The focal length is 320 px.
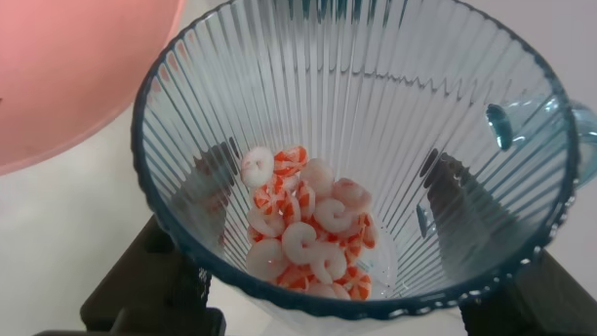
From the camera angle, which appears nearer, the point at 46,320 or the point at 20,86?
the point at 20,86

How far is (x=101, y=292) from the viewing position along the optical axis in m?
0.069

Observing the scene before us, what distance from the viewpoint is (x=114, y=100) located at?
0.110 meters

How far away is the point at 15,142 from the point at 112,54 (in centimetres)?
4.4

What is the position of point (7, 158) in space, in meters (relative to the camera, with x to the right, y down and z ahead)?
(-0.082, -0.003, 0.089)

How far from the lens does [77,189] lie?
180 mm

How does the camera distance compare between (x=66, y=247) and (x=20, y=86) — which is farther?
(x=66, y=247)

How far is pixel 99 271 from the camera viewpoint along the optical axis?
8.28 inches

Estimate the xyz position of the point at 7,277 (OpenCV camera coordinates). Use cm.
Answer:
(-14.9, 5.6, 16.1)

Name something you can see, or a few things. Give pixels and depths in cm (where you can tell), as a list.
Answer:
- light-blue ribbed cup [381, 101]
- pink bowl [58, 72]: 11.2 cm

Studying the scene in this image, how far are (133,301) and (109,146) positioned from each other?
0.151m

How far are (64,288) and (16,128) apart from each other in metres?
0.139

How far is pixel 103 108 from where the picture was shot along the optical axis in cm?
10.8

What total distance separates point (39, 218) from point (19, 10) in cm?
10.4

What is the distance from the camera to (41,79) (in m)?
0.110

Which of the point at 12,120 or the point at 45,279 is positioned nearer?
the point at 12,120

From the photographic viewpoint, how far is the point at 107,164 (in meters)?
0.192

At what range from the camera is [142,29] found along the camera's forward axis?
11.8 centimetres
